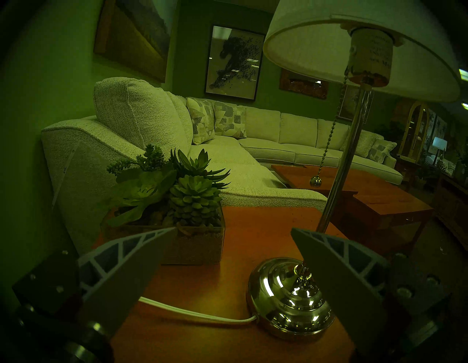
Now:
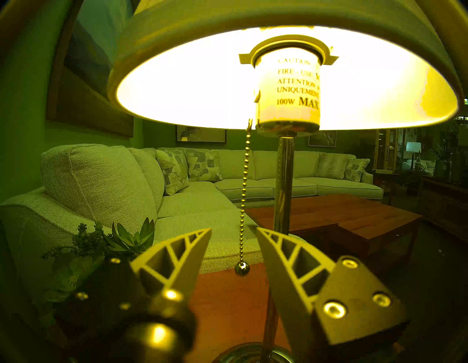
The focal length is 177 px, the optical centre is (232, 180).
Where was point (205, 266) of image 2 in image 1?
[240, 201]
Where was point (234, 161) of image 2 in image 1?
[261, 120]
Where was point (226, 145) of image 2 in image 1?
[255, 103]
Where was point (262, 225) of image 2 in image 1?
[290, 181]
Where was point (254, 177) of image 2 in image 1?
[277, 140]
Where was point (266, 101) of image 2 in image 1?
[361, 56]
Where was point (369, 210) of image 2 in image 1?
[386, 190]
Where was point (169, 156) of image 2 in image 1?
[199, 106]
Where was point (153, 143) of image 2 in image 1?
[181, 92]
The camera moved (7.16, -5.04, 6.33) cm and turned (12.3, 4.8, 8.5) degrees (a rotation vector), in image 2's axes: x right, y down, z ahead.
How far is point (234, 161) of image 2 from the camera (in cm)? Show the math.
Same point in image 1: (261, 120)
Lens distortion: small
With the camera's turn undone = (261, 120) rotated by (-12.3, -4.8, -8.5) degrees = (239, 158)
Disparity in x = 239 − 234 = 5 px, too small to triangulate
Depth ≈ 250.0 cm
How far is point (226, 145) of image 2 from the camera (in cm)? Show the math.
Same point in image 1: (255, 103)
Lens distortion: small
With the camera's turn undone = (255, 103) rotated by (-12.3, -4.8, -8.5) degrees = (231, 144)
Disparity in x = 231 − 226 = 5 px, too small to triangulate
Depth ≈ 277.1 cm
